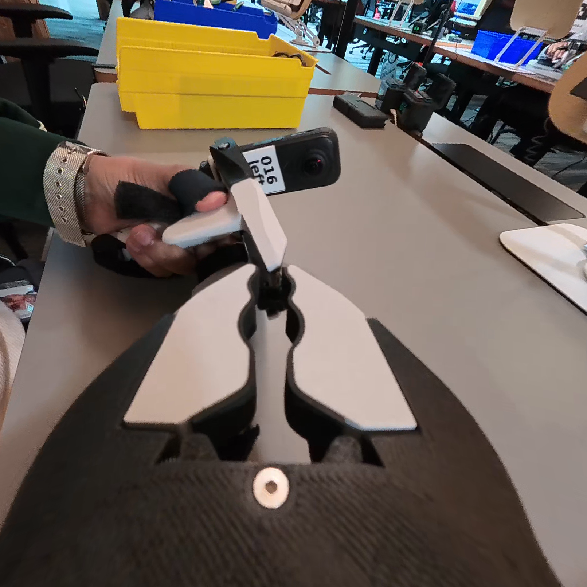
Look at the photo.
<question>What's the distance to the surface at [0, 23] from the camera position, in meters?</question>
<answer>1.075 meters</answer>
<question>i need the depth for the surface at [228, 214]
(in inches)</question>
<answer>5.9 inches</answer>
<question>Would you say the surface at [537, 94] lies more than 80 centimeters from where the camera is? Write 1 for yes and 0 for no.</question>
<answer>1</answer>
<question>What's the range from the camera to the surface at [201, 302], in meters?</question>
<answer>0.099 meters</answer>
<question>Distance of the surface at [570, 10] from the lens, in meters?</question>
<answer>1.344 meters</answer>
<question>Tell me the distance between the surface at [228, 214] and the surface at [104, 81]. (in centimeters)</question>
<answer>64.1 centimeters</answer>
